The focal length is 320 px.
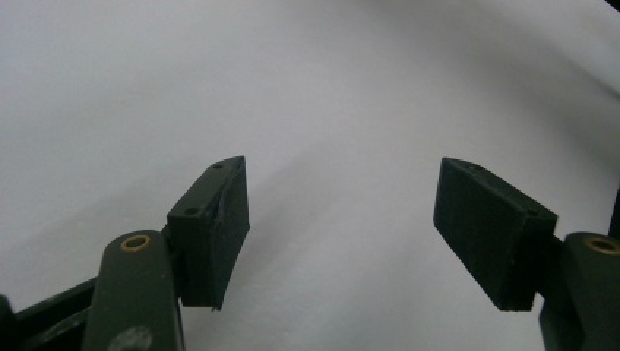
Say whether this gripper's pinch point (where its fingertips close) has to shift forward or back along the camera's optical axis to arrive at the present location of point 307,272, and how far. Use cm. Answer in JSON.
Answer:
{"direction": "forward", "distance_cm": 2.7}

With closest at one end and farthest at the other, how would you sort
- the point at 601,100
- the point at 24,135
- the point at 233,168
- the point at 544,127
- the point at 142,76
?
the point at 233,168 < the point at 24,135 < the point at 142,76 < the point at 544,127 < the point at 601,100

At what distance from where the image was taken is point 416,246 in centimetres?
16.3

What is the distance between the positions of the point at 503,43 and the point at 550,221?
0.281 metres

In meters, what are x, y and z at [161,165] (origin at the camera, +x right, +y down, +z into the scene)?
(-0.065, -0.004, 0.140)

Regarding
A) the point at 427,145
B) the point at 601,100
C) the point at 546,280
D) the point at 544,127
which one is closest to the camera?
the point at 546,280

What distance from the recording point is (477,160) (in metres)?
0.205

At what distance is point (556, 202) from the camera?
212mm

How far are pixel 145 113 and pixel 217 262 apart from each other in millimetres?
104

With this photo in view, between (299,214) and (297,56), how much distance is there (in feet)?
0.336

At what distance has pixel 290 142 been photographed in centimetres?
16.6

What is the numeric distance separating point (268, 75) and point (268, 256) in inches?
4.04

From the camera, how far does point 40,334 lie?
0.056m

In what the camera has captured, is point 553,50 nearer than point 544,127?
No

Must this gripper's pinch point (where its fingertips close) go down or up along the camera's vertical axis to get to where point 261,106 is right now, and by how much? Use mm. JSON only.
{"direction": "up", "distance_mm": 44}

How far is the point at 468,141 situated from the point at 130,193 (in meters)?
0.200

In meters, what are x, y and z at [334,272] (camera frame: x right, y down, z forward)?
(0.012, 0.044, 0.143)

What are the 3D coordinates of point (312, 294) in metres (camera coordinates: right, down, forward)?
(0.002, 0.052, 0.136)

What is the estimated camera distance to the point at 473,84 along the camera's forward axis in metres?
0.242

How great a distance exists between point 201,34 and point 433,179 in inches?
6.23

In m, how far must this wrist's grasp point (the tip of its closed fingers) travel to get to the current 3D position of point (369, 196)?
0.059

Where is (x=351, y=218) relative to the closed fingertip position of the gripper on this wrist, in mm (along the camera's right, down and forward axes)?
(11, 15, 46)

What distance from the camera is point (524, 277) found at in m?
0.074

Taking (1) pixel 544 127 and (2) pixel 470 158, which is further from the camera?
(1) pixel 544 127

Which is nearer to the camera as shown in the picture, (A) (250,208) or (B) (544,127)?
(A) (250,208)

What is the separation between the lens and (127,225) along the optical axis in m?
0.125

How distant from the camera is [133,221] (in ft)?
0.415
